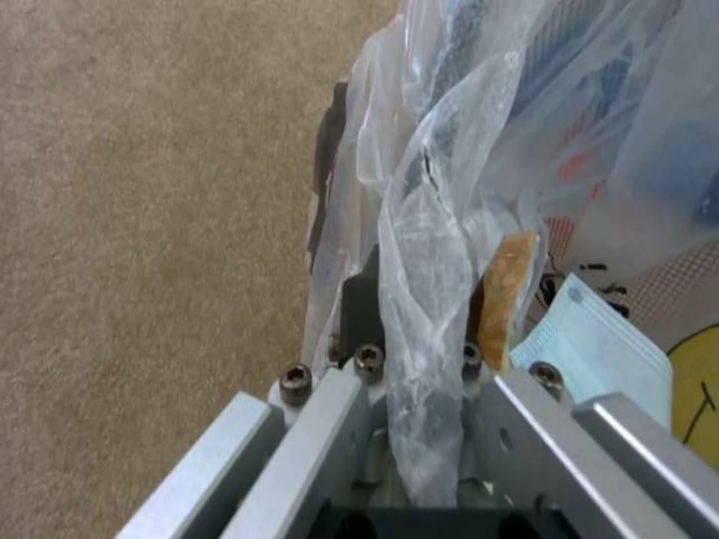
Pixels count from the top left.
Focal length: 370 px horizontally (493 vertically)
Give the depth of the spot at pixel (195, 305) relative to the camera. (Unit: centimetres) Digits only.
28.8
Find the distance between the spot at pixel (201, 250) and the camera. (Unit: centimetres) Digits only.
30.6
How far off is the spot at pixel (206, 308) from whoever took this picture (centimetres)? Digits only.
28.9
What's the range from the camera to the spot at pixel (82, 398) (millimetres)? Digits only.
243
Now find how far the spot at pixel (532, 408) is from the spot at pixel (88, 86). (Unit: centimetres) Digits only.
41.6
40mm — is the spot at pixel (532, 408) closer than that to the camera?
No
